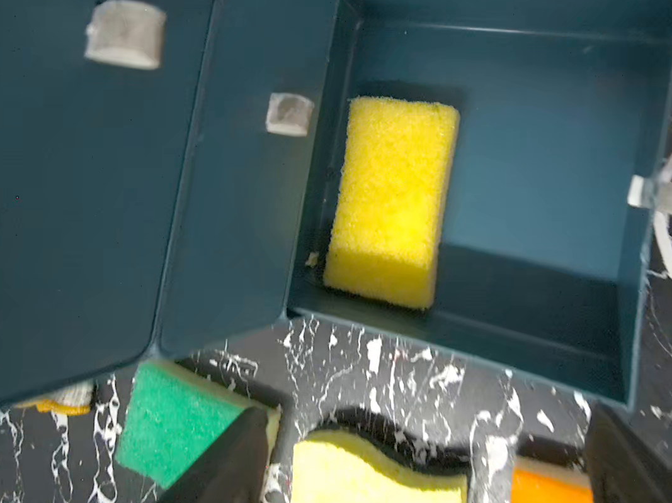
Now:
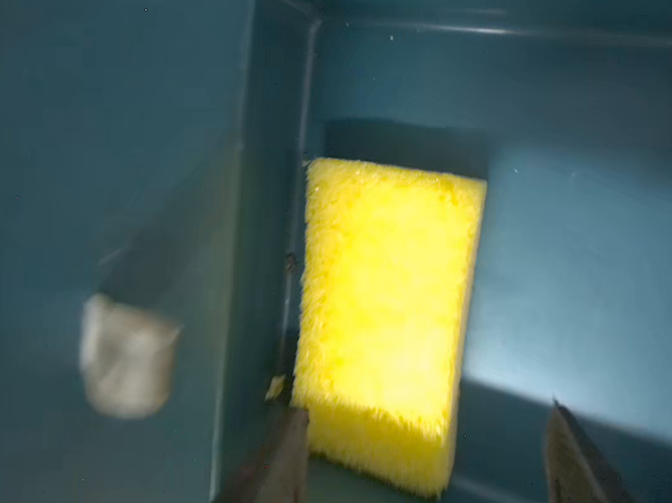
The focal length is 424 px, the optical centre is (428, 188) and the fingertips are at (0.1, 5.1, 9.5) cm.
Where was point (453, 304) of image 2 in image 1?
[437, 180]
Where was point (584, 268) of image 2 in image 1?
[518, 166]
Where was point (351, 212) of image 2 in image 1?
[375, 127]
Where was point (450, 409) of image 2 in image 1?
[433, 249]
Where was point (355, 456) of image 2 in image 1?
[369, 288]
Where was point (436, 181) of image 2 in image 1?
[429, 106]
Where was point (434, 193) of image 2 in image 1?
[428, 113]
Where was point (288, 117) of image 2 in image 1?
[337, 77]
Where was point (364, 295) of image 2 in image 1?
[381, 179]
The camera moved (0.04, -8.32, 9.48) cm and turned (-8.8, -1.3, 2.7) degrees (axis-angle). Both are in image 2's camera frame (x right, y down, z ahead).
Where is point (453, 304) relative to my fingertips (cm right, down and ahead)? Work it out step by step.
In image 1: (437, 180)
Lens distortion: small
Without the rotation = (437, 180) rotated by (8.8, 1.3, -2.7) degrees = (445, 113)
Disparity in y = 113 − 304 = -191 px
Pixels from centre = 113 − 188 = -75 px
Depth = (focal length × move down − pixels from centre × move ahead) ÷ disparity = (424 × (-8.32) − (-75) × 9.48) ÷ (-191) = (-3527.68 − (-711)) ÷ (-191) = -2816.68 ÷ (-191) = 14.7 cm
Right of the camera ≈ 0.9 cm
Down from the camera ≈ 3.8 cm
Offset = (right, down, depth) − fingertips = (0.9, 3.8, 14.7) − (0.1, 5.1, 9.5) = (0.8, -1.3, 5.2) cm
Between the fingers? no
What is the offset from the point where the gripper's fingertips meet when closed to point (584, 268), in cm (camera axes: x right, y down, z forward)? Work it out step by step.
In image 1: (518, 166)
Lens distortion: small
Without the rotation = (518, 166) rotated by (8.8, 1.3, -2.7) degrees = (527, 95)
Disparity in y = 95 − 268 = -173 px
Pixels from centre = 95 − 188 = -93 px
Depth = (focal length × move down − pixels from centre × move ahead) ÷ disparity = (424 × (-8.32) − (-93) × 9.48) ÷ (-173) = (-3527.68 − (-881.64)) ÷ (-173) = -2646.04 ÷ (-173) = 15.3 cm
Right of the camera ≈ 5.6 cm
Down from the camera ≈ 2.7 cm
Offset = (right, down, depth) − fingertips = (5.6, 2.7, 15.3) − (0.1, 5.1, 9.5) = (5.5, -2.4, 5.8) cm
Between the fingers? no
